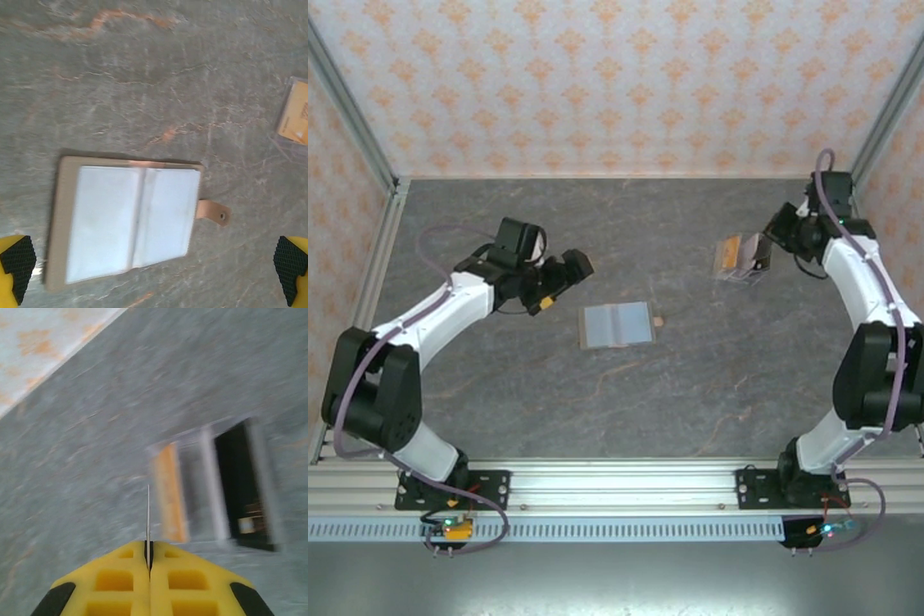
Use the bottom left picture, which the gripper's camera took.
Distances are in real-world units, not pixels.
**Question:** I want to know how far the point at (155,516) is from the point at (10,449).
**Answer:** ~305 millimetres

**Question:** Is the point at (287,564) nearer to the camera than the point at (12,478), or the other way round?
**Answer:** the point at (287,564)

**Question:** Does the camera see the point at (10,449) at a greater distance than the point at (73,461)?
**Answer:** yep

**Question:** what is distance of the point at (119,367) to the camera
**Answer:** ~331 millimetres

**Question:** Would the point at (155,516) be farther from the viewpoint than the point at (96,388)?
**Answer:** nope

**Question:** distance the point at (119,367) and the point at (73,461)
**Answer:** ~145 millimetres

